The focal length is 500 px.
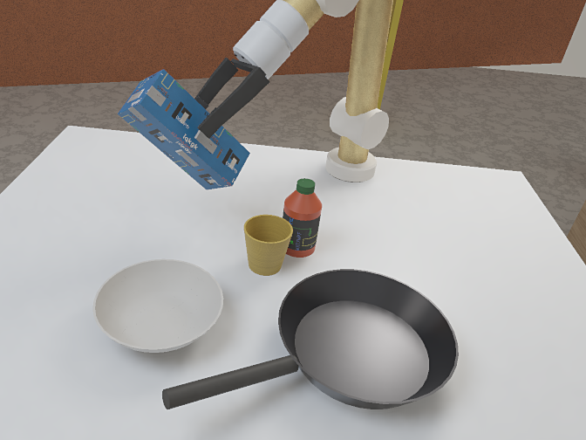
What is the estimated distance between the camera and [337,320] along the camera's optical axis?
0.75 meters

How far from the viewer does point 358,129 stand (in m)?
1.03

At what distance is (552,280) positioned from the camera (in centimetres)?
89.3

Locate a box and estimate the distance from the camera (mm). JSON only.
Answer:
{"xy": [180, 133], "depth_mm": 744}

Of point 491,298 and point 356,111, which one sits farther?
point 356,111

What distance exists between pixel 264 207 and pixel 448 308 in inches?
15.15

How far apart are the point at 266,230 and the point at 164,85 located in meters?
0.28

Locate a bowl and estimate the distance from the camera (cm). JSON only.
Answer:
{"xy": [158, 305], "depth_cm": 73.3}

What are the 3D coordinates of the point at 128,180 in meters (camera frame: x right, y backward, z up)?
(-0.339, -1.017, 0.082)

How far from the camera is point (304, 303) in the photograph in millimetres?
752

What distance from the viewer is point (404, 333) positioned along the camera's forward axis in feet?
2.44

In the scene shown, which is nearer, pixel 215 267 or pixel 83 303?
pixel 83 303

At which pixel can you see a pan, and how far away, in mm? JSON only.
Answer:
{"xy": [350, 343], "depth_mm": 716}

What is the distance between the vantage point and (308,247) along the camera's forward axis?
2.827 ft

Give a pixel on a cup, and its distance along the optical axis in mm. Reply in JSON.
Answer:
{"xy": [267, 252], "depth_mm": 782}

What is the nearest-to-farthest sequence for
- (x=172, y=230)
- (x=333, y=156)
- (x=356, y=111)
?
(x=172, y=230)
(x=356, y=111)
(x=333, y=156)

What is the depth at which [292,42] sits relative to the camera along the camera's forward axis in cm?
77.8

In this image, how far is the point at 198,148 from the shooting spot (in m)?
0.77

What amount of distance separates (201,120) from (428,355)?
1.569 feet

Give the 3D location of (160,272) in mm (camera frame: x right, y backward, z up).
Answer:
(-201, -754, -80)

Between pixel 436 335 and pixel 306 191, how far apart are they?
0.29 m
